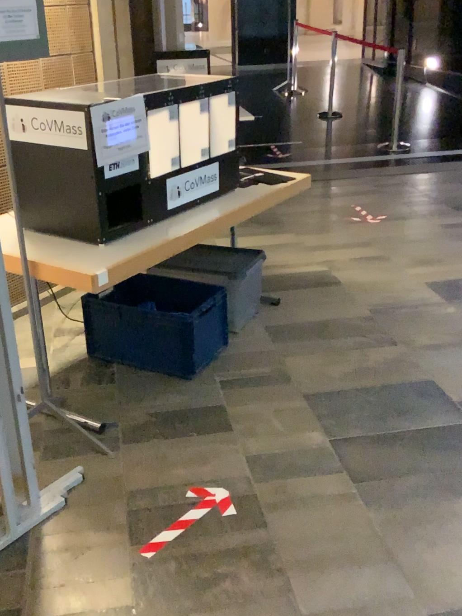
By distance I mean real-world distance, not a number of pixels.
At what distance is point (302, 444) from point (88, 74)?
2576 millimetres

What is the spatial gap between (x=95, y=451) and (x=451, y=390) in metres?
1.51

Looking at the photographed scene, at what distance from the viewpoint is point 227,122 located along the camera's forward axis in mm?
3313

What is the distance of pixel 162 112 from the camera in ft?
9.56

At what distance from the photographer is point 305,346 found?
353cm

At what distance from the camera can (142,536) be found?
2296 mm

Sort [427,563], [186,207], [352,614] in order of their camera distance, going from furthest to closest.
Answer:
[186,207] → [427,563] → [352,614]

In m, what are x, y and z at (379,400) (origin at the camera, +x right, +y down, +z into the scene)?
(0.63, 0.39, 3.04)

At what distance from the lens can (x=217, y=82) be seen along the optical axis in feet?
10.7

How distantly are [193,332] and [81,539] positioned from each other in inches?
46.1

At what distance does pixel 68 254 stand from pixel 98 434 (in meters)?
0.73

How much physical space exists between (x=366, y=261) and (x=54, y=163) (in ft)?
8.11

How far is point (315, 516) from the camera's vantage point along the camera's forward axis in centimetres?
238

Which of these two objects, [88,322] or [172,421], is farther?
[88,322]

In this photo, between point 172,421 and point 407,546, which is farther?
point 172,421

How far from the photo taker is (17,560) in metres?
2.21

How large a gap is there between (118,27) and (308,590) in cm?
342

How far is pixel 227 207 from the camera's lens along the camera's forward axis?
3.22 m

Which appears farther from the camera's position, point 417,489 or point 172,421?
point 172,421

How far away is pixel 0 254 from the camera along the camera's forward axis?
259 centimetres

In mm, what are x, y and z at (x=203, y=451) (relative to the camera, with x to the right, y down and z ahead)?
(-104, 545, 2734)

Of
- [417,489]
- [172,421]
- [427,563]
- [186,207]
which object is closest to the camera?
[427,563]

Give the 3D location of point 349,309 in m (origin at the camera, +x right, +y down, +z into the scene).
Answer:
(0.64, 0.01, 3.93)
